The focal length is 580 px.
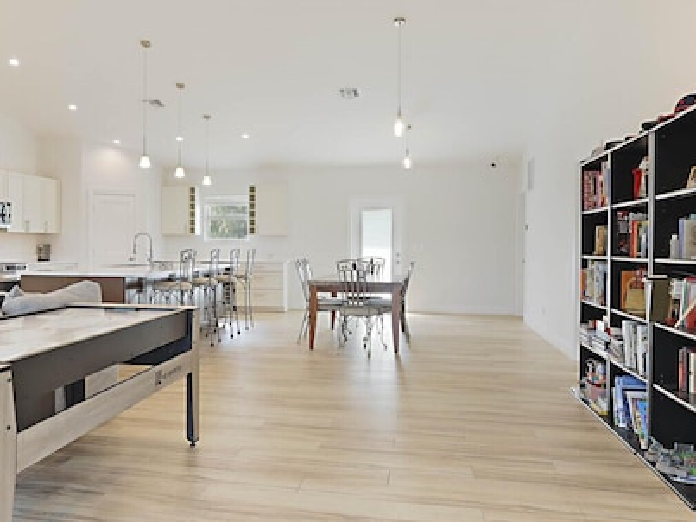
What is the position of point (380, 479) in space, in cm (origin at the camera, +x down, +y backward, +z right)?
(103, -279, 14)

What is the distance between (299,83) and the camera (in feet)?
21.1

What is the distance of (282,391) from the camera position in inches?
172

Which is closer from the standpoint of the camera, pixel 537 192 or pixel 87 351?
pixel 87 351

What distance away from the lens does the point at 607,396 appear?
12.8 feet

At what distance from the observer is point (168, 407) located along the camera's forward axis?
3841mm

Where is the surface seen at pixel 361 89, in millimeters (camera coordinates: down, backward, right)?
(-1912, -6541, 133)

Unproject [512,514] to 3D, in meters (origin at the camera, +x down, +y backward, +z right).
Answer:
(1.03, -2.48, 0.66)

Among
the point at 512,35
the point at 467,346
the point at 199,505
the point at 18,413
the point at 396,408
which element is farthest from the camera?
the point at 467,346

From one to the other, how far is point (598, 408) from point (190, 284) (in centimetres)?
422

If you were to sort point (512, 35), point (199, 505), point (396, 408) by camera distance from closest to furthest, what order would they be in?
point (199, 505), point (396, 408), point (512, 35)

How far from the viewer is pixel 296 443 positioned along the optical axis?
10.6ft

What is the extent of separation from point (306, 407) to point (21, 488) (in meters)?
1.89

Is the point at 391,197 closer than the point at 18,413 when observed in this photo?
No

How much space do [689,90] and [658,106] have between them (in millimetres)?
412

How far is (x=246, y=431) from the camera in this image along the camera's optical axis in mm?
3402

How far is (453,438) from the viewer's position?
3.43 metres

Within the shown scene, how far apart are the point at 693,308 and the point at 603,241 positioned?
4.27ft

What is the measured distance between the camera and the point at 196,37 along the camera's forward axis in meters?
5.41

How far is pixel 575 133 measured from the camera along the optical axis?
18.8 feet

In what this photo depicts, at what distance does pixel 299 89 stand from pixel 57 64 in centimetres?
265

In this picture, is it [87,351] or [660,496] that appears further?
[660,496]

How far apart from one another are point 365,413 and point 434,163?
6465mm
